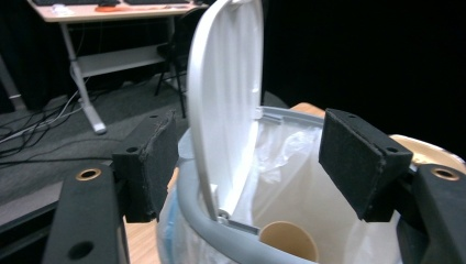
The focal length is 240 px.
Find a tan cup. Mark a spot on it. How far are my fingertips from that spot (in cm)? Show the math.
Where the fingertips would meet: pixel (254, 136), depth ≈ 11.2 cm
Tan cup: pixel (288, 241), depth ≈ 30.9 cm
Forward = object depth - fingertip depth = 30.9 - 11.2 = 19.7 cm
Right of the fingertips ≈ 6.2 cm
Down from the fingertips ≈ 14.0 cm
Distance = sqrt(forward^2 + right^2 + down^2) = sqrt(19.7^2 + 6.2^2 + 14.0^2) = 25.0 cm
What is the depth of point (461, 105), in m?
0.869
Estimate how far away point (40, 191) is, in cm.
121.1
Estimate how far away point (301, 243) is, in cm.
30.2
